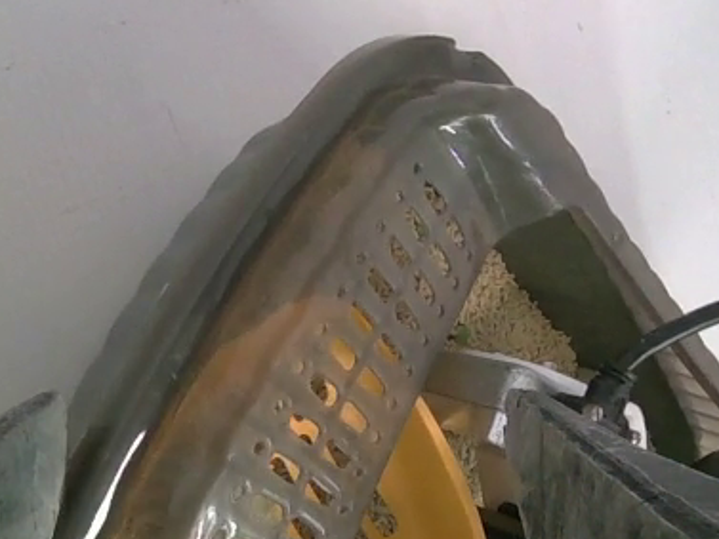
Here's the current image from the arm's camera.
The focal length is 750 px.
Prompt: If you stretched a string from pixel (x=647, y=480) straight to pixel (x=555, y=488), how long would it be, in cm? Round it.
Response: Somewhere around 3 cm.

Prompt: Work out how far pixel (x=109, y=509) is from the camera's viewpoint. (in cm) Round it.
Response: I'd estimate 15 cm.

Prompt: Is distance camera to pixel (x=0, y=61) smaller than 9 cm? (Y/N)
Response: N

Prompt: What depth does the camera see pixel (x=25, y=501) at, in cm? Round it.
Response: It's about 12 cm away.

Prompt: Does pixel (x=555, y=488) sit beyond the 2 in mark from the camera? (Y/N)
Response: Y

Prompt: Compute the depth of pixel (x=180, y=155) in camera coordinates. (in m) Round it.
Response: Somewhere near 0.25 m.

